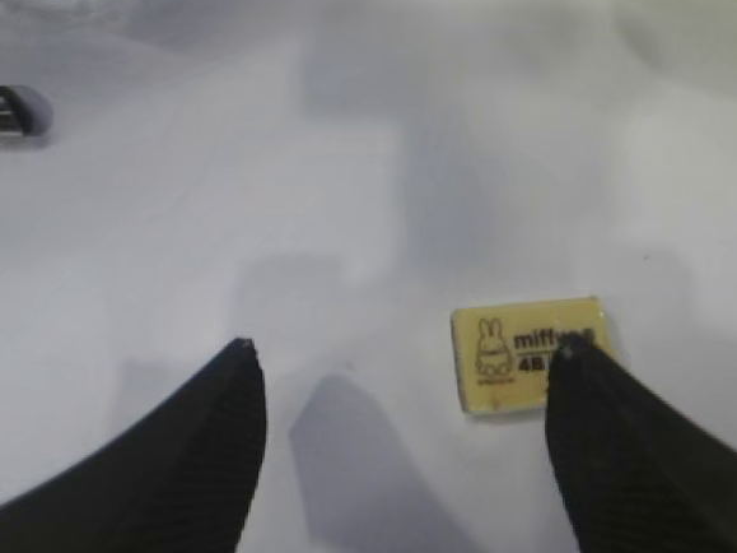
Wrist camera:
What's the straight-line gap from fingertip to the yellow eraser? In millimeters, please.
28mm
